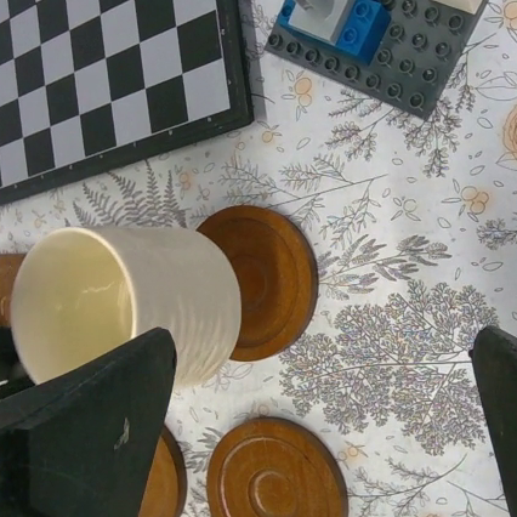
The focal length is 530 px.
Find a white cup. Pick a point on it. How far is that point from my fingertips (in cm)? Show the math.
Where the fingertips would meet: at (323, 337), depth ~ 14.9 cm
White cup: at (137, 284), depth ~ 25.1 cm
Forward = object depth - fingertip depth = 25.1 - 14.9 = 10.2 cm
Right of the fingertips ~ -9.0 cm
Down from the fingertips ~ -1.3 cm
Distance = sqrt(forward**2 + right**2 + down**2) = sqrt(10.2**2 + (-9.0)**2 + (-1.3)**2) = 13.7 cm
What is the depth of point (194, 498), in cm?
40.4
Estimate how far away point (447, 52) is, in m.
0.305
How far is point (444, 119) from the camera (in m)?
0.317
